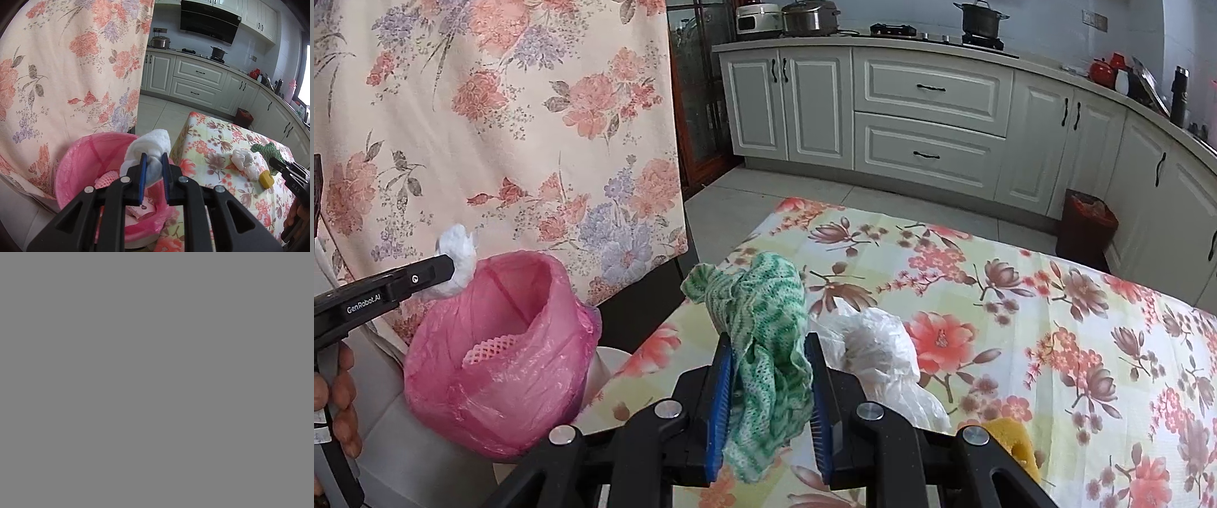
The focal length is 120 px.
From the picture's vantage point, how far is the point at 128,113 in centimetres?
59.5

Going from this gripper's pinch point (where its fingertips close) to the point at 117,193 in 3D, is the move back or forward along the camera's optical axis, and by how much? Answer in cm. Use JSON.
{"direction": "back", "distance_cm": 6.5}

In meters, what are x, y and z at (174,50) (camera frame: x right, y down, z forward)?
(0.298, -1.145, 1.487)

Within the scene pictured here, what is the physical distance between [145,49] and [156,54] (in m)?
1.174

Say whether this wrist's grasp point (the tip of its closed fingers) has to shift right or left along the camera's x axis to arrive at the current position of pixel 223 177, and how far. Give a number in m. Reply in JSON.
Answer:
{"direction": "right", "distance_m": 0.205}

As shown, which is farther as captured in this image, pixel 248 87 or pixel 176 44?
pixel 176 44

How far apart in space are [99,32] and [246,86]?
1843mm

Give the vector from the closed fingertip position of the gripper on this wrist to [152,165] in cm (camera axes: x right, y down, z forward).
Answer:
(-0.1, 0.3, -1.5)

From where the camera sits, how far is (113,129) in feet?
1.552

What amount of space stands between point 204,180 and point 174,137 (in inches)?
39.64

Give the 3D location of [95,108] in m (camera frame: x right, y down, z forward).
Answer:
(-0.183, -0.059, 0.336)

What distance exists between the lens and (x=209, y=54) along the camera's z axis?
1.604 m

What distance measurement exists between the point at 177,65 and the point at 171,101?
0.595 metres

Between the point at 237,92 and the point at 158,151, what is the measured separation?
5.961 ft

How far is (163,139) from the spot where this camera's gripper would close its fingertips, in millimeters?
24

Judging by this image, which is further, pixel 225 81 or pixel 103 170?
pixel 225 81

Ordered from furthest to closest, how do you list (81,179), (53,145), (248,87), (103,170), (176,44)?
(176,44) > (248,87) > (103,170) > (81,179) > (53,145)

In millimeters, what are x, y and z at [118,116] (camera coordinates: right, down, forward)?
(-156, -51, 500)

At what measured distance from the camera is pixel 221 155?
13.77 inches

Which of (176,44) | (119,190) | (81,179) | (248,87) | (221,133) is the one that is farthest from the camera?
(176,44)

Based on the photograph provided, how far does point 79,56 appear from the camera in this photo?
208mm

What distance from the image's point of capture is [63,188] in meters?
0.159

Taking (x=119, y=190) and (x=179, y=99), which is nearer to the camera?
(x=119, y=190)

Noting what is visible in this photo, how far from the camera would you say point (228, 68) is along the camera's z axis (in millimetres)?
1232

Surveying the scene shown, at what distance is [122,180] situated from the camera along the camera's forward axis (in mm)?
78

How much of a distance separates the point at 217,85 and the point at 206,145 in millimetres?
1443

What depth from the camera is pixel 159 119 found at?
1.489m
